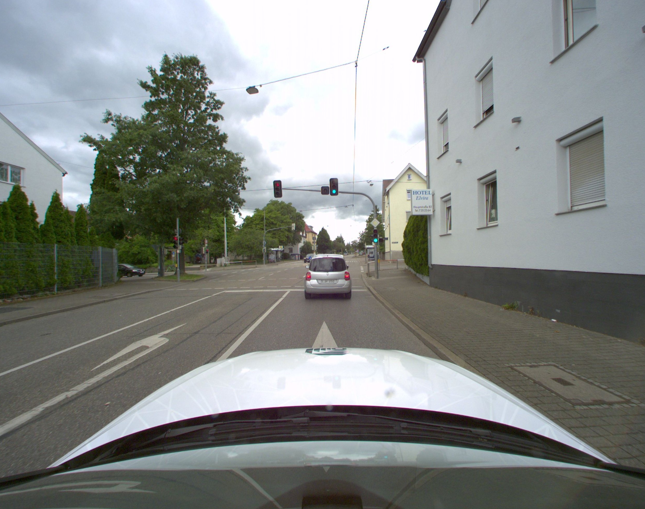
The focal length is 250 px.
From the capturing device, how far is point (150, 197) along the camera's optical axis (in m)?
14.7

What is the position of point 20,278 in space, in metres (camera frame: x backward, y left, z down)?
(-9.48, 11.36, 0.87)

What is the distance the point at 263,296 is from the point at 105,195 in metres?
14.9

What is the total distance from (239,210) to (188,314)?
1801 centimetres

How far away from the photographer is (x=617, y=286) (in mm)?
3903

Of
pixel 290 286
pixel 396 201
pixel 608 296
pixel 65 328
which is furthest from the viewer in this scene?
pixel 396 201

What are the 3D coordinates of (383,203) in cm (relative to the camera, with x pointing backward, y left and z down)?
(-4242, -1026, -842)

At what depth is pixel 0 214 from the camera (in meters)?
8.98

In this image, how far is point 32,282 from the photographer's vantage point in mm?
9855

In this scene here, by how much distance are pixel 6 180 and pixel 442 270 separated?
30342 mm

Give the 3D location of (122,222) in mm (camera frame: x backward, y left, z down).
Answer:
(-15624, 12407, -1960)

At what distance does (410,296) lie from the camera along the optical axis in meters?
8.38

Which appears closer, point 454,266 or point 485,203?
point 485,203

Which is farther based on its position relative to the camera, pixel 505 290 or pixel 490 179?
pixel 490 179

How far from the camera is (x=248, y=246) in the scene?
4384 cm

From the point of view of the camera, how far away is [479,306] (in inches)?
255

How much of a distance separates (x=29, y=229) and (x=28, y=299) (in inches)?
106

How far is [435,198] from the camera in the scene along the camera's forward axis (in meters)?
9.87

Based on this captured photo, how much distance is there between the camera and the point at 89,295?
1079cm

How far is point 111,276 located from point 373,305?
621 inches

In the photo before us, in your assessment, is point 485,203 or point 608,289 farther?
point 485,203

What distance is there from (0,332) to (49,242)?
675cm

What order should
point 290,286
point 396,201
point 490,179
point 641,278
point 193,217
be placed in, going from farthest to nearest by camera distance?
1. point 396,201
2. point 193,217
3. point 290,286
4. point 490,179
5. point 641,278
